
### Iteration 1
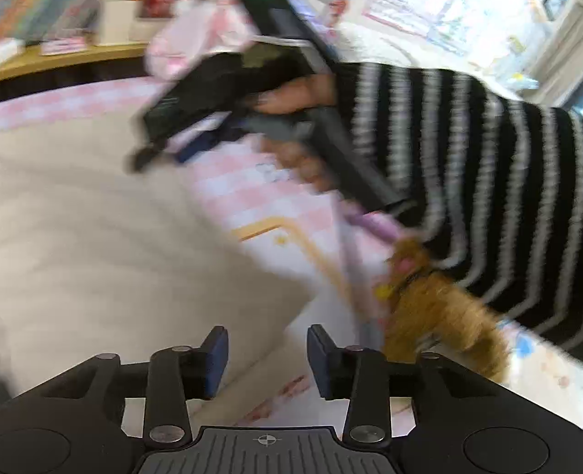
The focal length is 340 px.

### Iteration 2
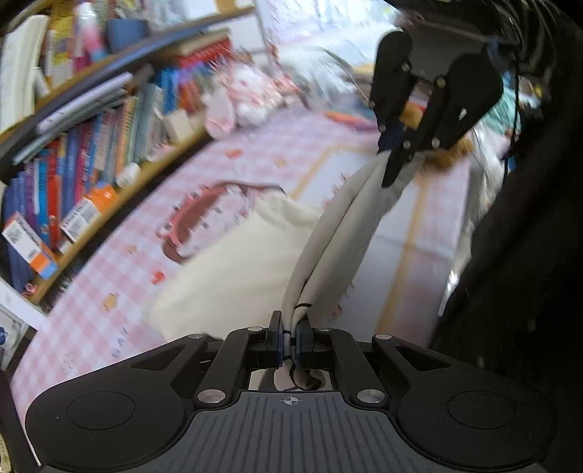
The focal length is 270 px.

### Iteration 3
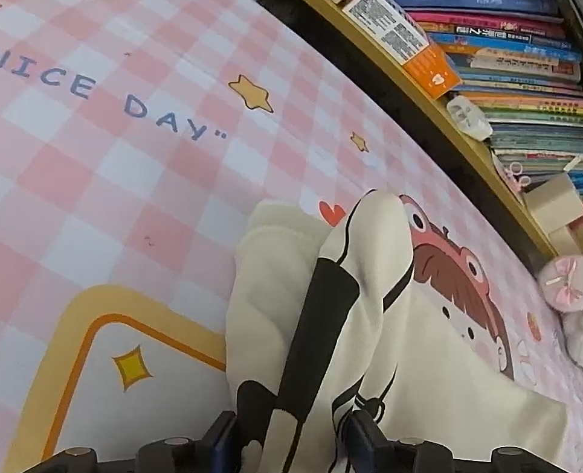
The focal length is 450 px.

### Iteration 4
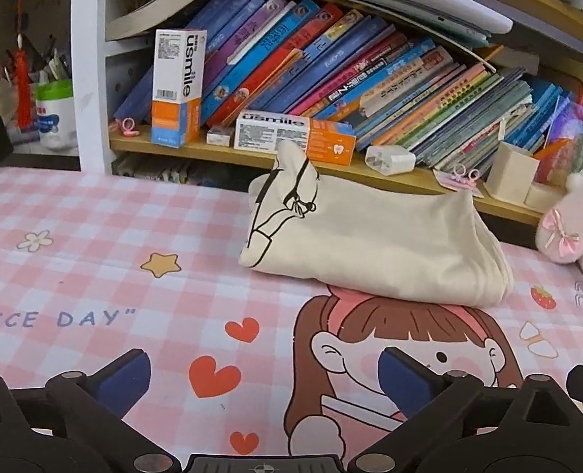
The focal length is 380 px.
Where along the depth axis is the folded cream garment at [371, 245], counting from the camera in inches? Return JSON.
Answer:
{"estimate_in": 12.0}
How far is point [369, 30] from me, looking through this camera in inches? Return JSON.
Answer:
{"estimate_in": 16.4}
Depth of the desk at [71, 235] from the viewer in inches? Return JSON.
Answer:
{"estimate_in": 12.9}
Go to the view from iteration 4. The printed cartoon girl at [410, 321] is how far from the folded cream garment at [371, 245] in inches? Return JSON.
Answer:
{"estimate_in": 2.8}
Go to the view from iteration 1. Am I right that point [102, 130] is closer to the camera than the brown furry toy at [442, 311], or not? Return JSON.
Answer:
{"estimate": false}
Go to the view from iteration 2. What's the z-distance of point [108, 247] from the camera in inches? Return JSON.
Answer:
{"estimate_in": 18.0}
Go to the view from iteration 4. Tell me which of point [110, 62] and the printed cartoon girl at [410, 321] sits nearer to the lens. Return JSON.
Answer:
{"estimate": "printed cartoon girl at [410, 321]"}
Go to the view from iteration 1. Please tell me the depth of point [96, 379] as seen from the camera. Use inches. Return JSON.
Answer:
{"estimate_in": 2.9}
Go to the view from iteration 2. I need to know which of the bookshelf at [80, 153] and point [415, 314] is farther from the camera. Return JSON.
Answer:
{"estimate": "bookshelf at [80, 153]"}
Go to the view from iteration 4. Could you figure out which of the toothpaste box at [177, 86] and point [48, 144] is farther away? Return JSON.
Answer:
{"estimate": "point [48, 144]"}
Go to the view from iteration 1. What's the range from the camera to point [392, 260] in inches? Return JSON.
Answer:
{"estimate_in": 12.4}
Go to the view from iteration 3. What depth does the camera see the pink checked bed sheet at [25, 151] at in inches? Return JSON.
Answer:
{"estimate_in": 6.3}
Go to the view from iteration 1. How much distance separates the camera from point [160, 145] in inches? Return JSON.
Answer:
{"estimate_in": 8.7}
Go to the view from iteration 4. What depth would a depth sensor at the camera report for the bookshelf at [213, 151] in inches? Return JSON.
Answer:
{"estimate_in": 17.5}
